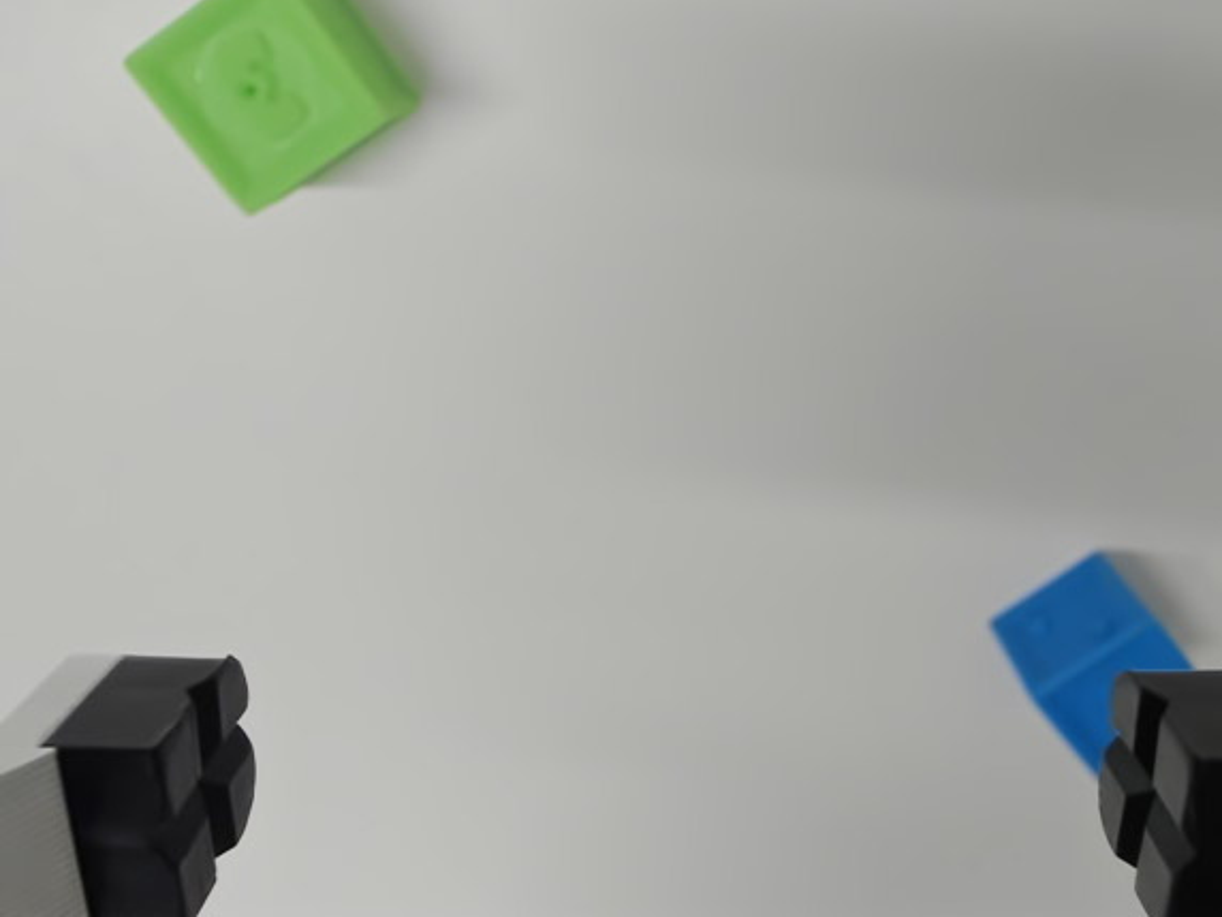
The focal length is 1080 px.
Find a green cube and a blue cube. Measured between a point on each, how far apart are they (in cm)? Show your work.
Green cube: pixel (265, 80), depth ≈ 32.4 cm
Blue cube: pixel (1086, 640), depth ≈ 40.1 cm
Offset across the image ≈ 32.8 cm
Depth offset = 40.1 − 32.4 = 7.7 cm
Straight-line distance = √(offset across the image² + depth offset²) = √(32.8² + 7.7²) = 33.7 cm
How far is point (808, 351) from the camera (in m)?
0.404
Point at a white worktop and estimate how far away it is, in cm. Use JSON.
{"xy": [706, 360], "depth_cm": 40.4}
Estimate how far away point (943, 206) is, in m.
0.387
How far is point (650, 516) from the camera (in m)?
0.425
